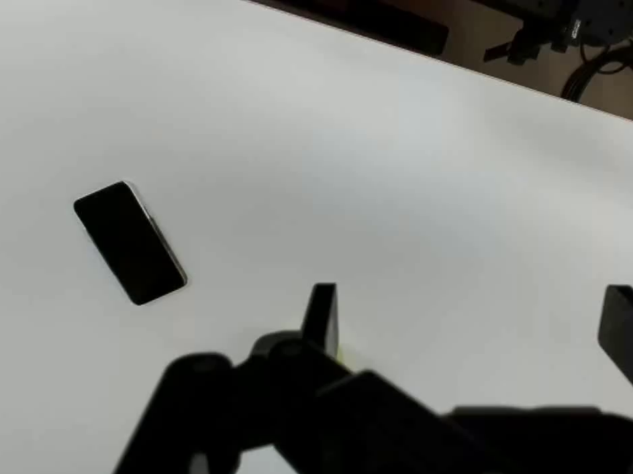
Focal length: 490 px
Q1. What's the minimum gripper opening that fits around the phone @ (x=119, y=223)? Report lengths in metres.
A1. Maybe 0.08m.

